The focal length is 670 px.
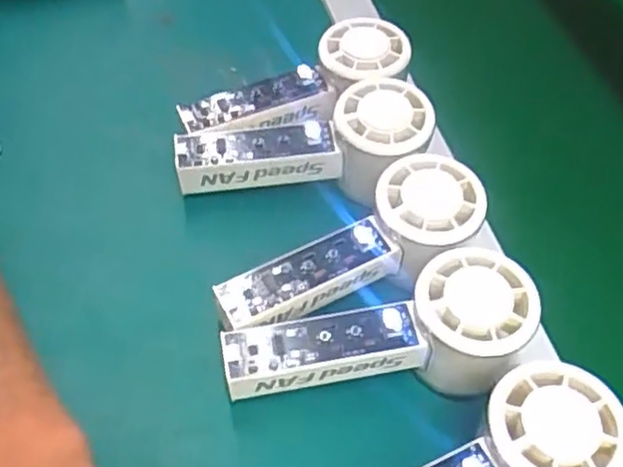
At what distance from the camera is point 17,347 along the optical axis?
0.949ft

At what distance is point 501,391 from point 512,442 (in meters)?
0.022

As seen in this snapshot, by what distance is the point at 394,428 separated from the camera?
1.095 ft

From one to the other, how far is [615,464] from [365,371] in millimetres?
113

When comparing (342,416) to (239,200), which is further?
(239,200)

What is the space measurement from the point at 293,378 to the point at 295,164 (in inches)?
5.12

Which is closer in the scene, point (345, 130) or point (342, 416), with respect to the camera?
point (342, 416)

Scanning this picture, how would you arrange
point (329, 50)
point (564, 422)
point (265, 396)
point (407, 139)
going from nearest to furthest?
point (564, 422)
point (265, 396)
point (407, 139)
point (329, 50)

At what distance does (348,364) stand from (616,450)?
119mm

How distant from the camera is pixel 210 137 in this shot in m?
0.394

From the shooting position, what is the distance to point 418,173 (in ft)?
1.186

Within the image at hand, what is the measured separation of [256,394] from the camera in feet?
1.064

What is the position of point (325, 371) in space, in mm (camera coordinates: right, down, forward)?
(6, 66, 322)

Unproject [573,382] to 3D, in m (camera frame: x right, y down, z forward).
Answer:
(0.113, 0.065, 0.296)

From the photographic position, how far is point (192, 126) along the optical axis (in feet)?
1.307

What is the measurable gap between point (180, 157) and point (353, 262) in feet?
0.394

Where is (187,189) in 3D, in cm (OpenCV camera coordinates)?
(-7.4, -2.6, 39.9)

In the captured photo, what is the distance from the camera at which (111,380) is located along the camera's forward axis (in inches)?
13.50

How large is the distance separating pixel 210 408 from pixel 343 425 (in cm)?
6.7

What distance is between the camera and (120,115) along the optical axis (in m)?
0.432

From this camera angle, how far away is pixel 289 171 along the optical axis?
39.8 cm

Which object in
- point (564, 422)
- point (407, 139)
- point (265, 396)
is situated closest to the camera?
point (564, 422)

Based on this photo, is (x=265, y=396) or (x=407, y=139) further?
(x=407, y=139)
